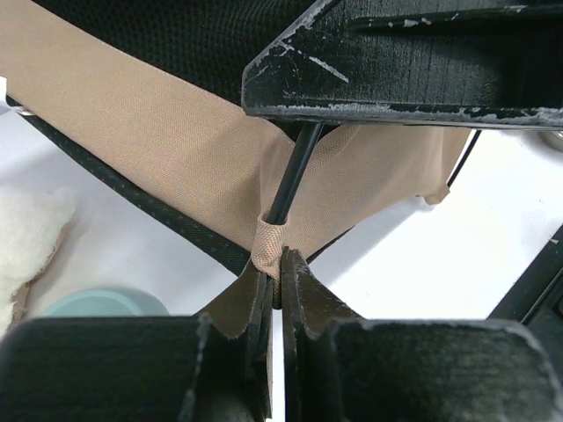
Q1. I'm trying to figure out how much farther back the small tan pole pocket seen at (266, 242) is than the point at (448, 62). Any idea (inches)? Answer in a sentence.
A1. The depth offset of the small tan pole pocket seen at (266, 242) relative to the point at (448, 62) is 1.2 inches.

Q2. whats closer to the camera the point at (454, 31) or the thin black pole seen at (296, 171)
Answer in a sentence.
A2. Of the point at (454, 31) and the thin black pole seen at (296, 171), the lower depth value goes to the point at (454, 31).

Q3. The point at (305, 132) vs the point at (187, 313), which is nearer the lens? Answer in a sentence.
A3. Of the point at (305, 132) and the point at (187, 313), nearest the camera position is the point at (305, 132).

